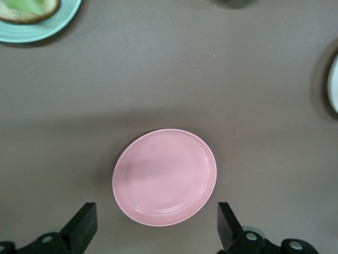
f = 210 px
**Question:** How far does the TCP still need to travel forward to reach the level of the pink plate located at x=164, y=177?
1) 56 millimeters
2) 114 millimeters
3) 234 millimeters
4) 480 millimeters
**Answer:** 3)

